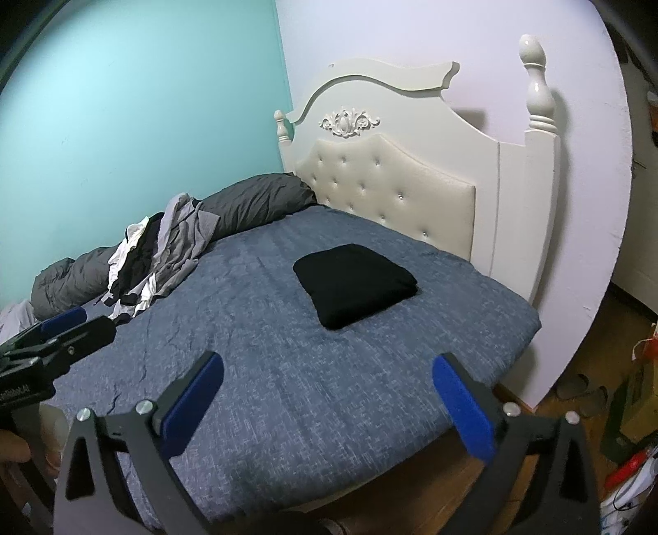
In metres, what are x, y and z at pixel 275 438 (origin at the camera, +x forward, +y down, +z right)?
(0.325, 0.238, -0.081)

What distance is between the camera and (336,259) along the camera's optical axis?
66.3cm

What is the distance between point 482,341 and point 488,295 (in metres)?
0.128

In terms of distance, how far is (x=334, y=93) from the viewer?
75.8 centimetres

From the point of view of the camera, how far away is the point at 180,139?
1.115 metres

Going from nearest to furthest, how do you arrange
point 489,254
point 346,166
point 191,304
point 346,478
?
point 346,478
point 489,254
point 191,304
point 346,166

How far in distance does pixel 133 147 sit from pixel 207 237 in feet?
2.677

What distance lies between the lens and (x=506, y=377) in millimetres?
711

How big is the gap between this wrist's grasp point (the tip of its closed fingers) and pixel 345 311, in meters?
0.371

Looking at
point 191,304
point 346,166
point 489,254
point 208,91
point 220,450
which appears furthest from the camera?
point 208,91

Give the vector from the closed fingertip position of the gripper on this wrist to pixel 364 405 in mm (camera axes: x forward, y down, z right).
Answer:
(223, 153, 54)

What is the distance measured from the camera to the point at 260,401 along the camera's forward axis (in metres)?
0.392

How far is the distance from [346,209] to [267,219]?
403 millimetres

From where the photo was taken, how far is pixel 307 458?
29.2 cm

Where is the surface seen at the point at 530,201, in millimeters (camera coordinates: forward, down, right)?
(367, -159, 402)

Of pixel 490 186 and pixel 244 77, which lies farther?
pixel 244 77

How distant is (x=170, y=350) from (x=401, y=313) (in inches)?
22.67

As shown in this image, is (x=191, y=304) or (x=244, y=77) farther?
(x=244, y=77)

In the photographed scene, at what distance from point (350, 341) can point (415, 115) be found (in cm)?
58.4

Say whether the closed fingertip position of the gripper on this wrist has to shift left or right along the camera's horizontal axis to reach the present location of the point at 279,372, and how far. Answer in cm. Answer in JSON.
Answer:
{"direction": "left", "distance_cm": 9.4}

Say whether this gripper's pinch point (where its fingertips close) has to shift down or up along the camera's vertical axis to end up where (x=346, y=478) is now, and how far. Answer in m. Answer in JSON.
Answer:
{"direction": "down", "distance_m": 0.238}

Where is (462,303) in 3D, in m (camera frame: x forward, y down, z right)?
(0.471, 0.047, 0.276)

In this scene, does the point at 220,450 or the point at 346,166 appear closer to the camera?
the point at 220,450

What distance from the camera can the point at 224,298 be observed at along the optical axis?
71.0 cm

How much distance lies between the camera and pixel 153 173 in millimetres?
1116

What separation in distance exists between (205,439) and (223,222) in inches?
38.89

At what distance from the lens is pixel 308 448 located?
0.304 m
